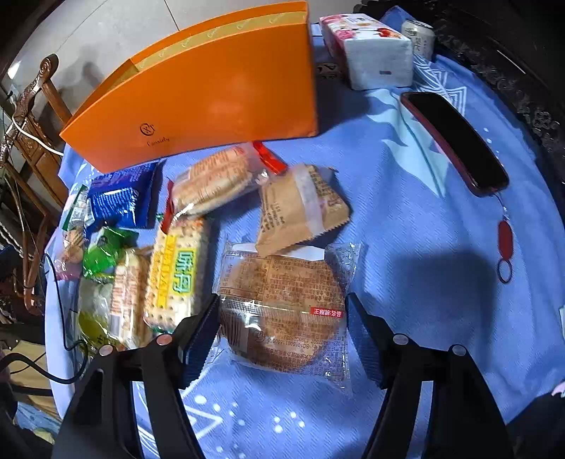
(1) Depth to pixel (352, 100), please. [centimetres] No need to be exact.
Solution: 21 cm
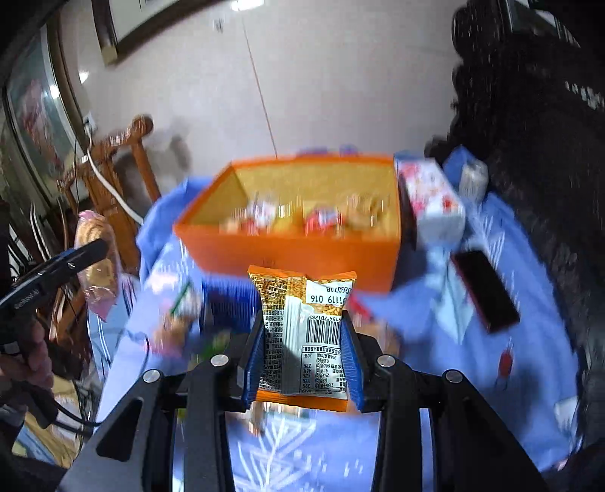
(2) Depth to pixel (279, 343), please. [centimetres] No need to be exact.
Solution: 10 cm
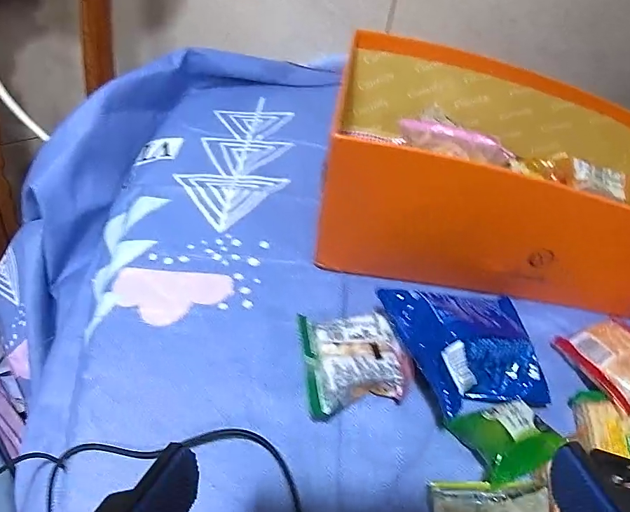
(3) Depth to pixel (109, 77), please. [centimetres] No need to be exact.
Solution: 39 cm
